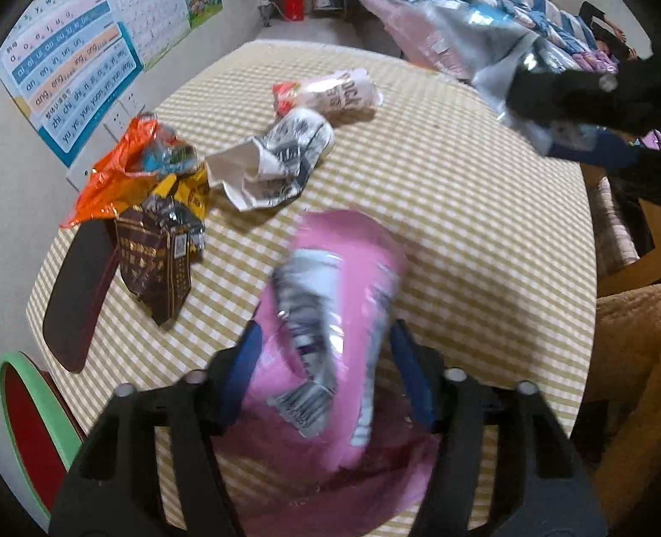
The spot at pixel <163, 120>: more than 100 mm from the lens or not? yep
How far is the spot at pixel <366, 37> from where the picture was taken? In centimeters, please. Somewhere near 101.6 cm.
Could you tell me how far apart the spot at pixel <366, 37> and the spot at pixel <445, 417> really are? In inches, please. They're about 64.8 in apart.
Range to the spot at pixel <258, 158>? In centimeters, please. The camera is 13.9 cm from the spot at pixel <258, 158>.
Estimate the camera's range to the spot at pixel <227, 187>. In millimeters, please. The spot at pixel <227, 187> sits about 155 mm away.
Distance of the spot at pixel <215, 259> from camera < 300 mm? yep
